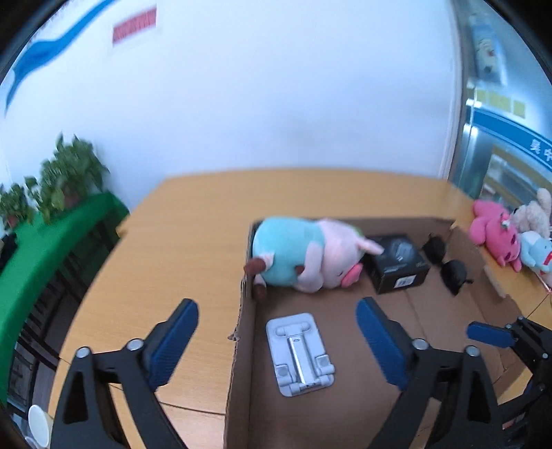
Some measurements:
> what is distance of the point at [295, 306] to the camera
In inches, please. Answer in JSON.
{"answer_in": 11.9}
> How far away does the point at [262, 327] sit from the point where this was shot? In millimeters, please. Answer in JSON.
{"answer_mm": 276}
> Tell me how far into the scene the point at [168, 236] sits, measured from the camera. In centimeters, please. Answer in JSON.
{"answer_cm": 46.3}
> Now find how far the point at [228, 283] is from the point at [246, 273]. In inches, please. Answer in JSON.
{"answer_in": 4.7}
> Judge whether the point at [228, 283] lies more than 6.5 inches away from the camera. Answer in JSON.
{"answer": true}
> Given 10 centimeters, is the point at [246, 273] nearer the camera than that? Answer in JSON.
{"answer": false}
